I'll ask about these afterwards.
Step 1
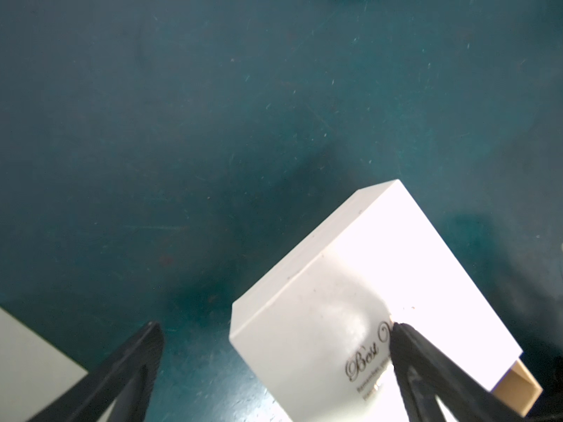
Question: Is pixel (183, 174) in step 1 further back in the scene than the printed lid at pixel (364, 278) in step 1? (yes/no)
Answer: Yes.

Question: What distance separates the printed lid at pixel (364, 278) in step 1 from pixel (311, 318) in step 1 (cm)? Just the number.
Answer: 2.5

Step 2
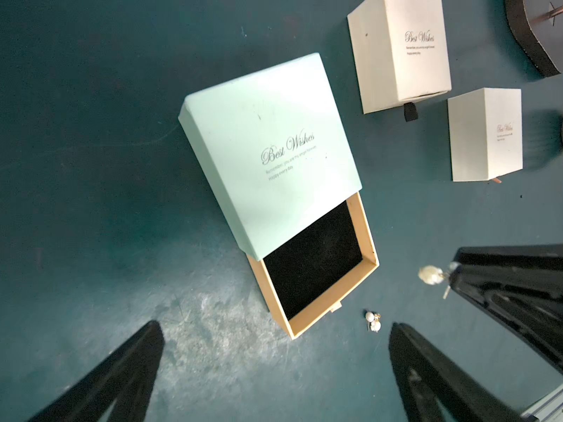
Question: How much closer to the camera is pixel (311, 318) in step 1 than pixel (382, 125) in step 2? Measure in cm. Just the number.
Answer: 13.8

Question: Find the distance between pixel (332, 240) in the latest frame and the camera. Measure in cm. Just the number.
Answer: 19.2

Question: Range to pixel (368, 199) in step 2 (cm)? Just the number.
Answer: 22.2

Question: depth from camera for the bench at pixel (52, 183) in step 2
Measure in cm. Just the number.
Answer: 11.6

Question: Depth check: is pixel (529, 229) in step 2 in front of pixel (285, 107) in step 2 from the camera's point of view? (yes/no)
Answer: No.

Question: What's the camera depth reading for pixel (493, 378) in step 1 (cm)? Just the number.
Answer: 9.8

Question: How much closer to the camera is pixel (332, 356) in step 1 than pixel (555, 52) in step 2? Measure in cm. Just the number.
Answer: 27.9

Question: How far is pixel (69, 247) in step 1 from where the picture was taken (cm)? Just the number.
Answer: 10.9

